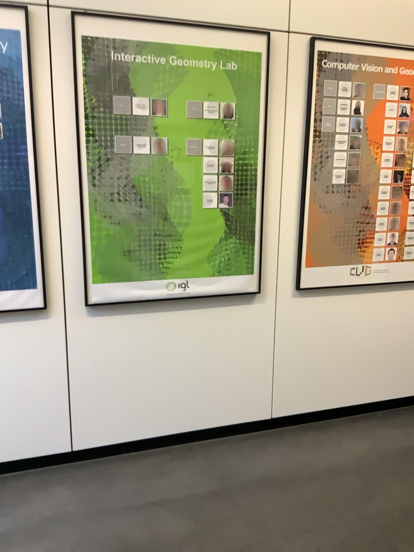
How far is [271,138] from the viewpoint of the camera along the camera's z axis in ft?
7.73

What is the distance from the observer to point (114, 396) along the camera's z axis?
2.38 metres

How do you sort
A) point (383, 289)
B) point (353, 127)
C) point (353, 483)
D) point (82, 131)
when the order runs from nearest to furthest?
point (82, 131)
point (353, 483)
point (353, 127)
point (383, 289)

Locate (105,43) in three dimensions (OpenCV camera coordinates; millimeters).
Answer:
(-437, -986, 2006)

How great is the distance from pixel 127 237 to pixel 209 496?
1.26 meters

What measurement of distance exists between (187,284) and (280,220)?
0.61 meters

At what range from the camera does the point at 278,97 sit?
2314 millimetres

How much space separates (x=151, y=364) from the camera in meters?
2.40

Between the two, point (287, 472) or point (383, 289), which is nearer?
point (287, 472)

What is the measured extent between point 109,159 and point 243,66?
0.78 m

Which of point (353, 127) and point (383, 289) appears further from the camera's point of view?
point (383, 289)

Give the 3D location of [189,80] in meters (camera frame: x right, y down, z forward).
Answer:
(-0.08, -0.88, 2.15)

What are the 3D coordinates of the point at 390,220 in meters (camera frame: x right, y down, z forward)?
(1.05, -0.29, 2.63)

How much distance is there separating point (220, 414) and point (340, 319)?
89cm

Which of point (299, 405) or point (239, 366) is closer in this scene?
point (239, 366)

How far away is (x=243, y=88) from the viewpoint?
2.23 m

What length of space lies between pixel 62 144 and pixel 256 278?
3.82 ft

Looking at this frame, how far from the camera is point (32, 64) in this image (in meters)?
1.95

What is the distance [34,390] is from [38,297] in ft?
1.54

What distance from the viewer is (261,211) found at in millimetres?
2389

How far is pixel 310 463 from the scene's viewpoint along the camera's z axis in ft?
7.78

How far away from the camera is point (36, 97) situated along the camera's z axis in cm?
198

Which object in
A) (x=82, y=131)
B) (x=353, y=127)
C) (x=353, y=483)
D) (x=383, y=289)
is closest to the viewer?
(x=82, y=131)
